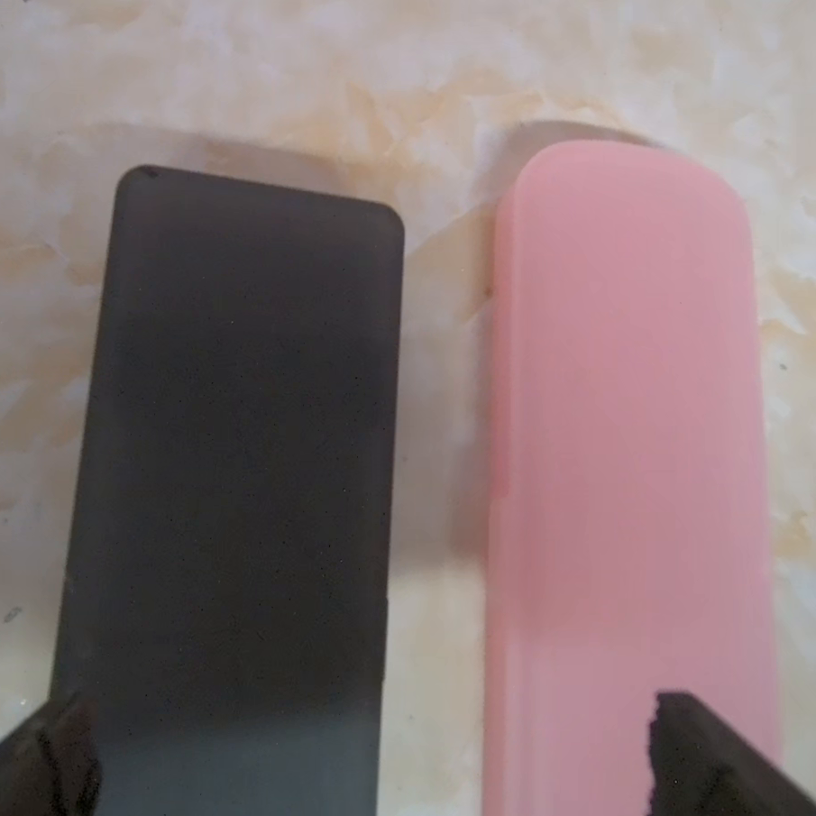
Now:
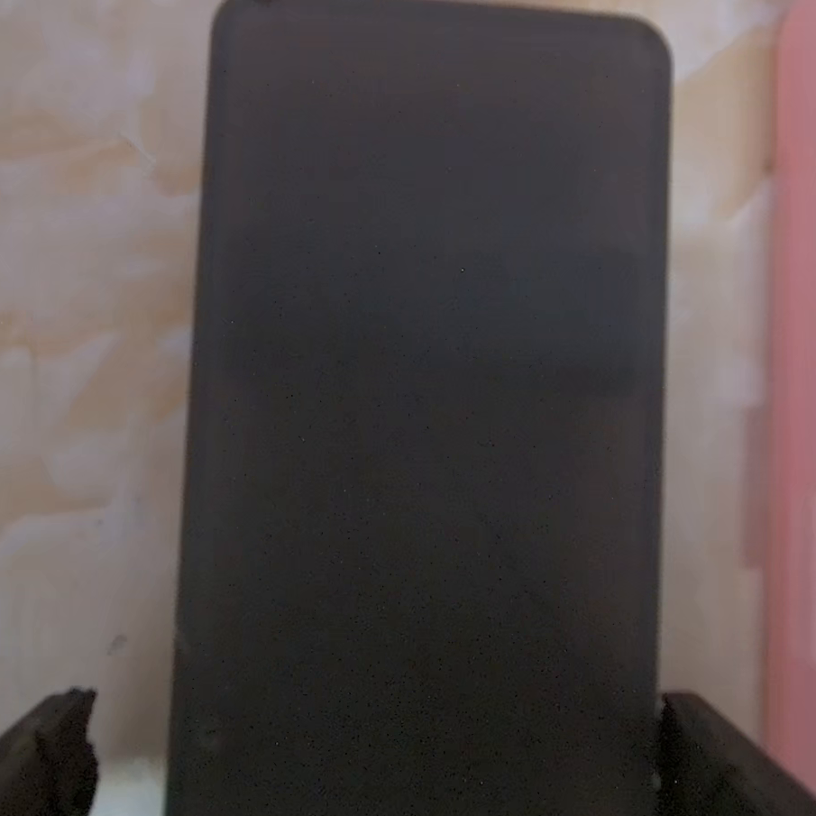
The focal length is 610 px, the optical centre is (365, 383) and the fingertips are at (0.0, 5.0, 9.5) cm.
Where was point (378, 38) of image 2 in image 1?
[225, 204]
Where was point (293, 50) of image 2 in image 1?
[171, 207]
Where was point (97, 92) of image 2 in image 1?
[28, 210]
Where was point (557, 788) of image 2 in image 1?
[322, 682]
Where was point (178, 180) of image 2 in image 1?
[86, 275]
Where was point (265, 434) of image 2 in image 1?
[136, 448]
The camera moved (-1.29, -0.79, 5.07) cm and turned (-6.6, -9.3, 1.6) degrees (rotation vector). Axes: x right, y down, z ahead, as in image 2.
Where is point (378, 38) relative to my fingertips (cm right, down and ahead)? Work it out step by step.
Same point in image 1: (225, 204)
Lens distortion: small
Corrected for the turn = (225, 204) rotated by (6.6, 9.3, -1.6) degrees = (317, 133)
Shift in y = 133 - 38 = 95 px
Pixels from centre = 133 - 383 = -250 px
Depth = (focal length * move down - pixels from centre * move ahead) / shift = (610 * (-0.79) - (-250) * 5.07) / 95 = (-481.9 - (-1267.5)) / 95 = 785.6 / 95 = 8.3 cm
Right of the camera ~ 0.2 cm
Down from the camera ~ -4.4 cm
Offset = (right, down, depth) - fingertips = (0.2, -4.4, 8.3) - (0.0, 5.0, 9.5) = (0.2, -9.4, -1.2) cm
Between the fingers? no
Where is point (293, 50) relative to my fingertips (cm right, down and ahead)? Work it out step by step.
Same point in image 1: (171, 207)
Lens distortion: small
Corrected for the turn = (171, 207) rotated by (6.6, 9.3, -1.6) degrees = (264, 141)
Shift in y = 141 - 50 = 91 px
Pixels from centre = 141 - 383 = -242 px
Depth = (focal length * move down - pixels from centre * move ahead) / shift = (610 * (-0.79) - (-242) * 5.07) / 91 = (-481.9 - (-1226.94)) / 91 = 745.04 / 91 = 8.2 cm
Right of the camera ~ -1.0 cm
Down from the camera ~ -4.2 cm
Offset = (right, down, depth) - fingertips = (-1.0, -4.2, 8.2) - (0.0, 5.0, 9.5) = (-1.0, -9.2, -1.3) cm
Between the fingers? no
